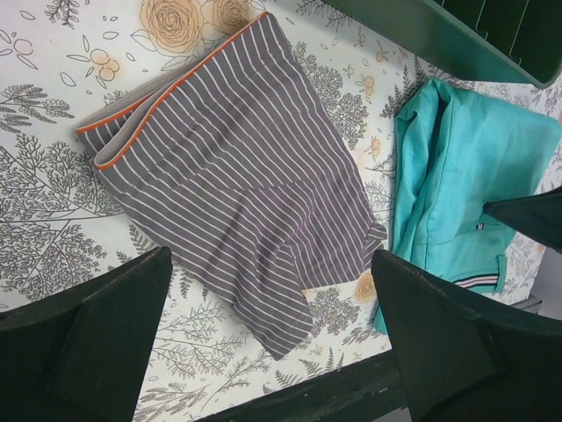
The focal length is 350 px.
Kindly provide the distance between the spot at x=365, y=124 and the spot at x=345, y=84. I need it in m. About 0.045 m.
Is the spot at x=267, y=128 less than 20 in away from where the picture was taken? Yes.
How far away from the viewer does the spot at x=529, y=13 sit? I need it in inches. About 13.1 in.
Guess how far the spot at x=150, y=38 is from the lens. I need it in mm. About 213 mm.
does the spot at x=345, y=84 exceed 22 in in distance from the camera No.
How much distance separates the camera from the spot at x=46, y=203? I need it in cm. About 21.0 cm.
